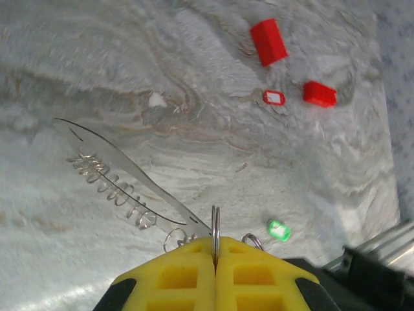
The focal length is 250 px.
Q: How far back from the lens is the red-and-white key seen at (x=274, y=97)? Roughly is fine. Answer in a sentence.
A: The red-and-white key seen at (x=274, y=97) sits about 40 centimeters away.
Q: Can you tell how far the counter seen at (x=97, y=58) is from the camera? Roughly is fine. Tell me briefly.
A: Estimated at 27 centimeters.
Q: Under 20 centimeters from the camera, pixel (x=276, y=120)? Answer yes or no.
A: No.
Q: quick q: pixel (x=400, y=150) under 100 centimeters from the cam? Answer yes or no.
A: Yes.
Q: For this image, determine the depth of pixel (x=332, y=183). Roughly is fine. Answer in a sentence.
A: Pixel (x=332, y=183) sits about 47 centimeters away.
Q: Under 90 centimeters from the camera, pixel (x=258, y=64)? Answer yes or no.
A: Yes.
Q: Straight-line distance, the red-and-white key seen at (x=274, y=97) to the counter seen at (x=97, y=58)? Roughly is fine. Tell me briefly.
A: Just about 26 centimeters.
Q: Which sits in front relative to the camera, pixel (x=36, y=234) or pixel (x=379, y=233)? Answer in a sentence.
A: I'd say pixel (x=36, y=234).
